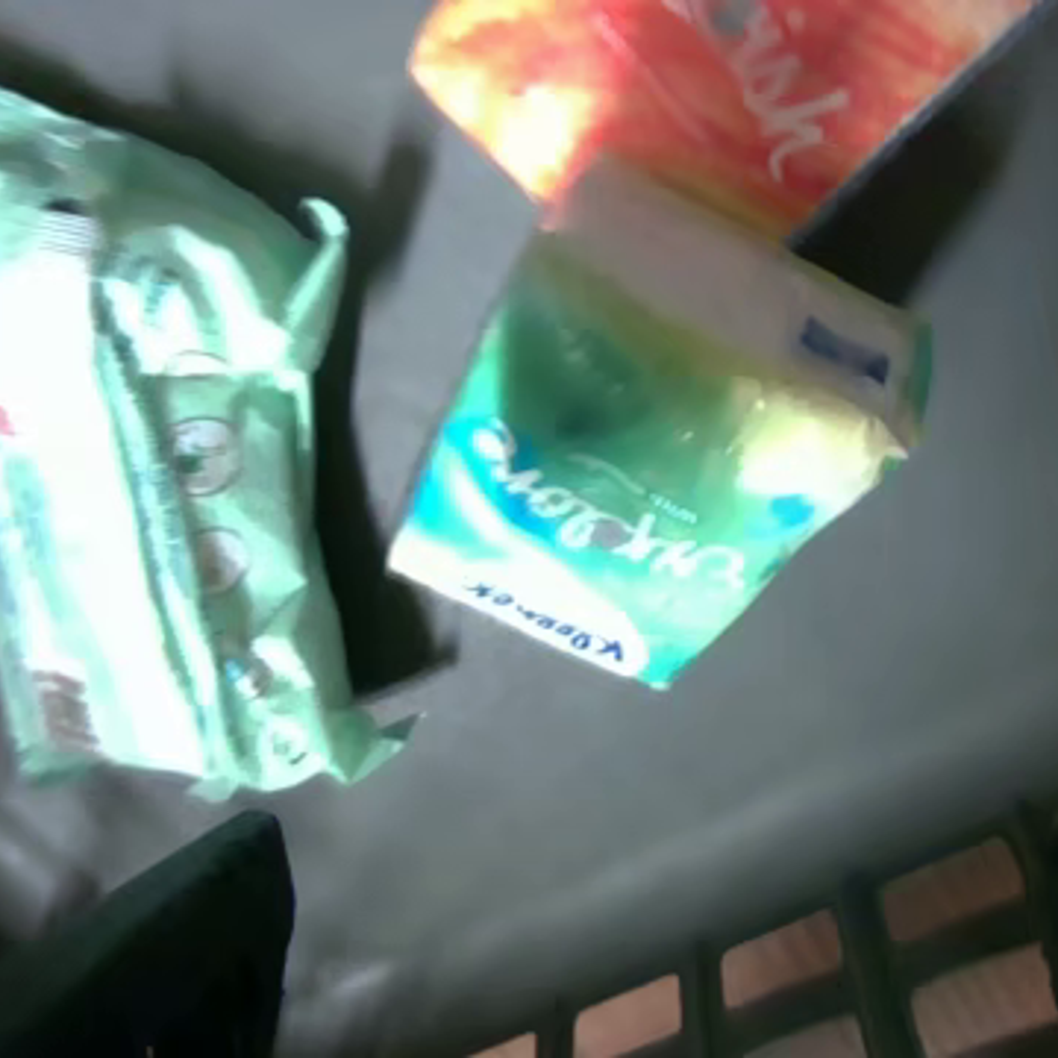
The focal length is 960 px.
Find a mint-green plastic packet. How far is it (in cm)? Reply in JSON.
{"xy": [116, 298], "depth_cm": 12.7}
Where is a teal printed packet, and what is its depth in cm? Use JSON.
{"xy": [686, 412], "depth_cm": 10.7}
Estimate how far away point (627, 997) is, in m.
0.199
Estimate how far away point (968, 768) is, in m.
0.185
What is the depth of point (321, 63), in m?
0.143
